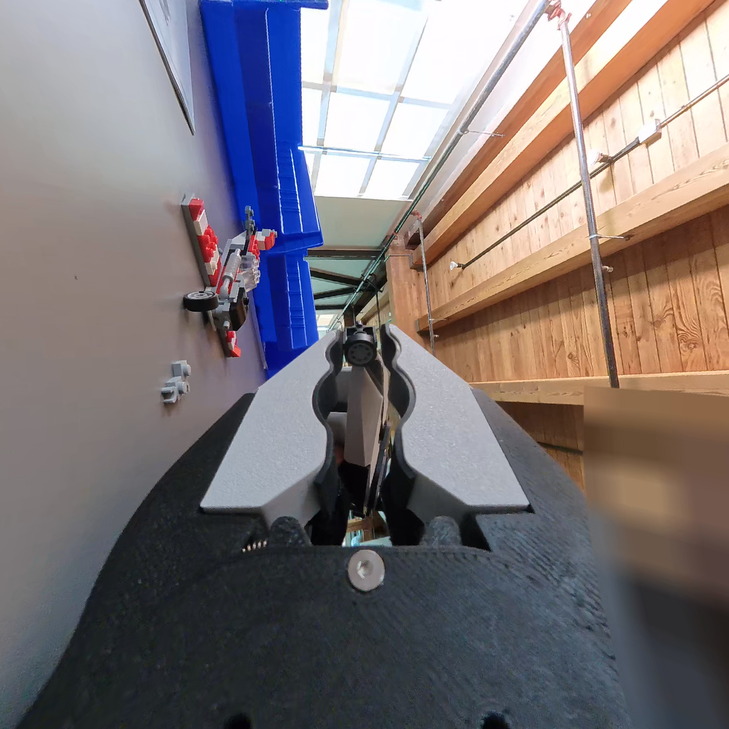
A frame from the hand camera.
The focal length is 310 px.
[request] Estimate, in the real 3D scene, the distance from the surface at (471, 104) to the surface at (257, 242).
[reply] 402.4 cm
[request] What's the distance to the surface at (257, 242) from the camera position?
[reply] 24.1 cm
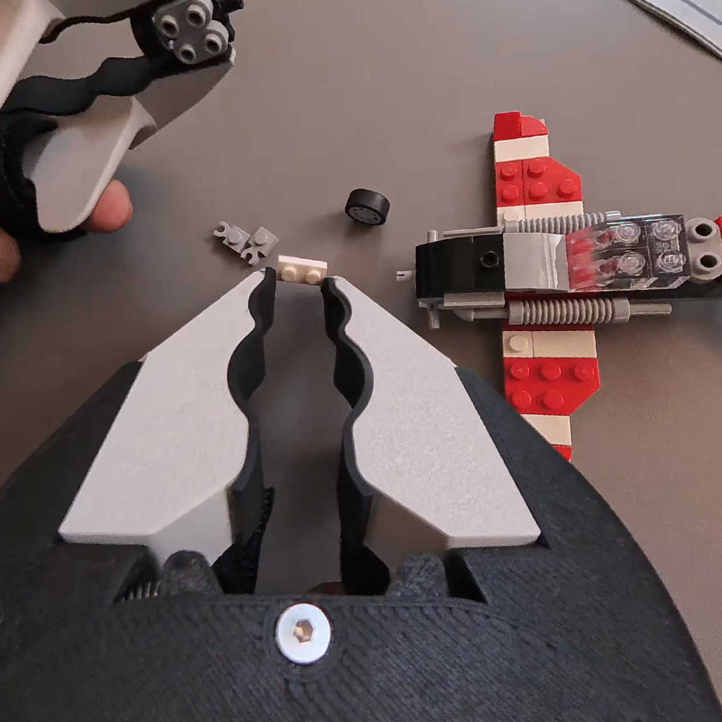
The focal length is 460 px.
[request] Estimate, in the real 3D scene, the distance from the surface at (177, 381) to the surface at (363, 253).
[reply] 9.1 cm
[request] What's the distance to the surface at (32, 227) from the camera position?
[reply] 14.0 cm
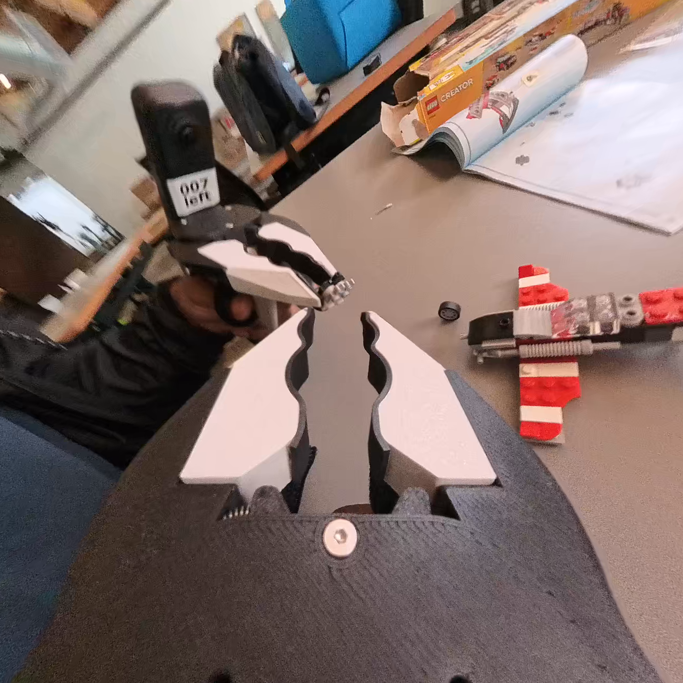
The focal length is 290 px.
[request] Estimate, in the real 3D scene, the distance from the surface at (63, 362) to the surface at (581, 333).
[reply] 41.9 cm
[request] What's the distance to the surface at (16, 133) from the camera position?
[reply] 434.7 cm
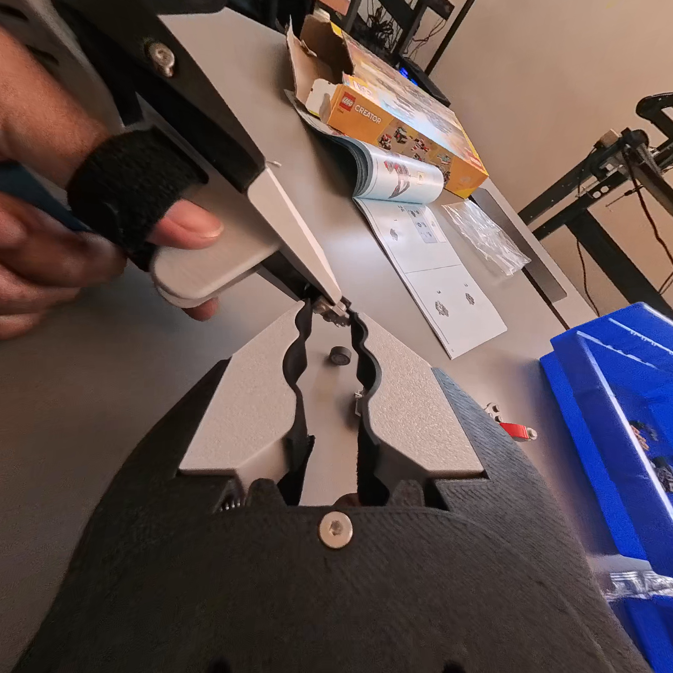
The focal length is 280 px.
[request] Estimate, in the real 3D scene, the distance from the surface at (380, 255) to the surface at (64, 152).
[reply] 23.7 cm
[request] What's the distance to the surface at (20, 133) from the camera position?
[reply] 7.4 cm
